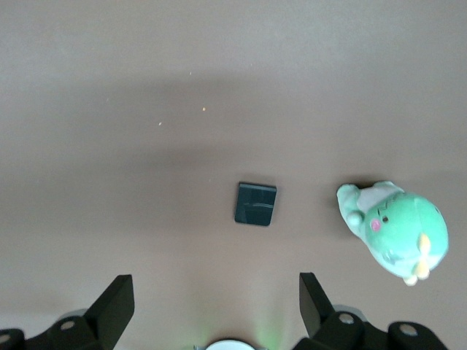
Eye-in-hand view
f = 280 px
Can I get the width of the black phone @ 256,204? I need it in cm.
7.0 cm
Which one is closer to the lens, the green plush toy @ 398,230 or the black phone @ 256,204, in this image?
The green plush toy
